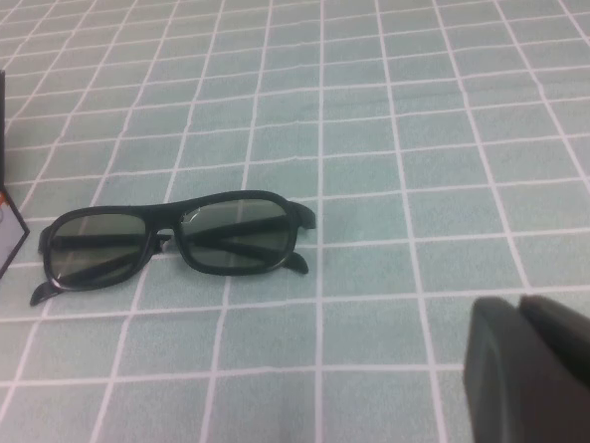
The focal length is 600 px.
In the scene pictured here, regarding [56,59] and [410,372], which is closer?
[410,372]

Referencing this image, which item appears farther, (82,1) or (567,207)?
(82,1)

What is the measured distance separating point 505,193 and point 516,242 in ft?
0.13

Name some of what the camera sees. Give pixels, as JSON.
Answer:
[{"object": "glasses", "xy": [164, 217]}]

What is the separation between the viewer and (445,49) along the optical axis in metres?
0.48

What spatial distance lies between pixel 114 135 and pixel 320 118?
6.13 inches

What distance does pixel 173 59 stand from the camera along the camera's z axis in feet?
1.77

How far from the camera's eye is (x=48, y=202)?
1.321ft

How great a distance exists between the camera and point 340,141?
40.9 cm

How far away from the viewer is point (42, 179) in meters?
0.42

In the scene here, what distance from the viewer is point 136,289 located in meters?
0.33

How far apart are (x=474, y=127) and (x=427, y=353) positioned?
183 millimetres

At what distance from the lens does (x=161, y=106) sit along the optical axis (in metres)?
0.48

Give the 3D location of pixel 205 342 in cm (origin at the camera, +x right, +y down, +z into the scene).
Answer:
(-4.4, 6.0, 29.6)

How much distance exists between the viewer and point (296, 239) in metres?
0.34

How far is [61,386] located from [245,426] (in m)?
0.10

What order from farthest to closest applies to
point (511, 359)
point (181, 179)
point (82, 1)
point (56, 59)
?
1. point (82, 1)
2. point (56, 59)
3. point (181, 179)
4. point (511, 359)

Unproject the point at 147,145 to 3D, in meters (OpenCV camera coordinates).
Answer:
(-0.107, -0.055, 0.438)
